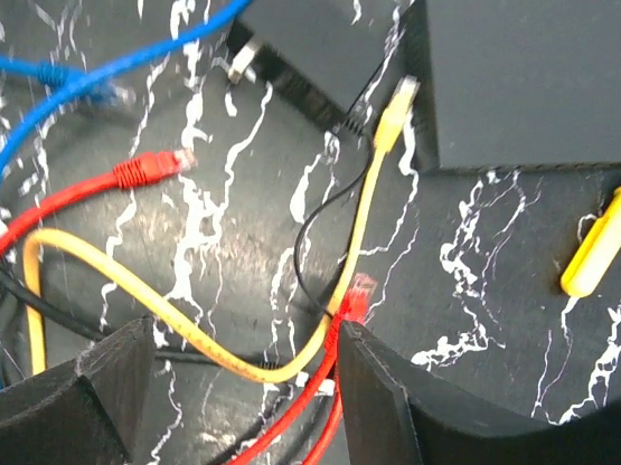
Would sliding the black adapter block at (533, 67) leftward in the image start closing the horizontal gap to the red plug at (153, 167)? yes
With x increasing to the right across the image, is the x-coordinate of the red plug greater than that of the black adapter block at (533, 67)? no
